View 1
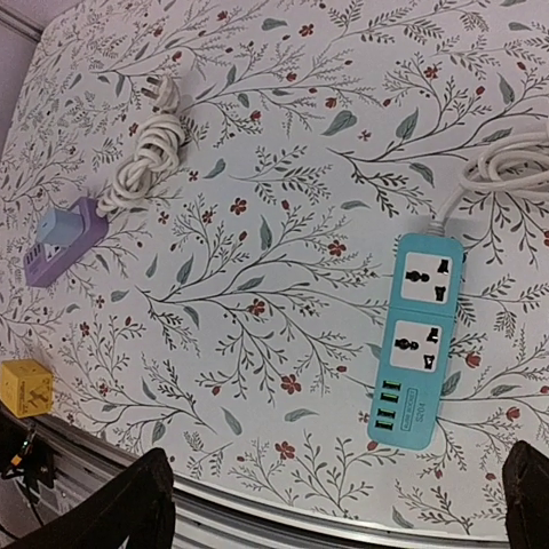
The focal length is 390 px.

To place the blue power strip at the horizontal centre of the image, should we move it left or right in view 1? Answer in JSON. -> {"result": "left"}
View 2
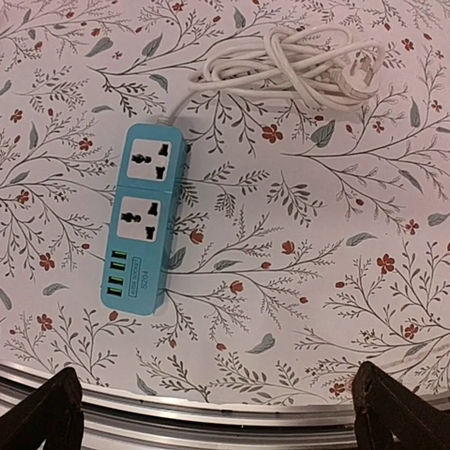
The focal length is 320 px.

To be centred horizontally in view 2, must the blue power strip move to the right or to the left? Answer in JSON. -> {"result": "right"}
